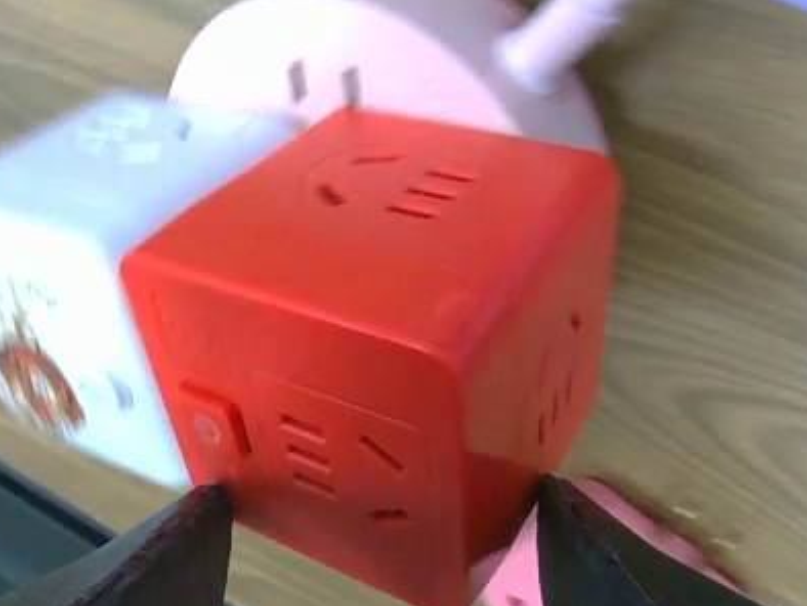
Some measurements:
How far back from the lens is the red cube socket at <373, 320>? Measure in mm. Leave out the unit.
103
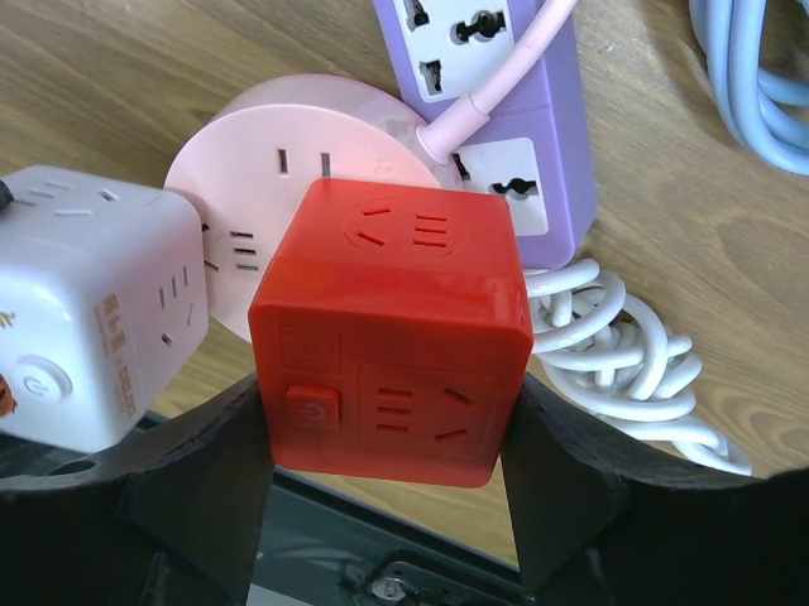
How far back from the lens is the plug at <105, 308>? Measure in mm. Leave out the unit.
115
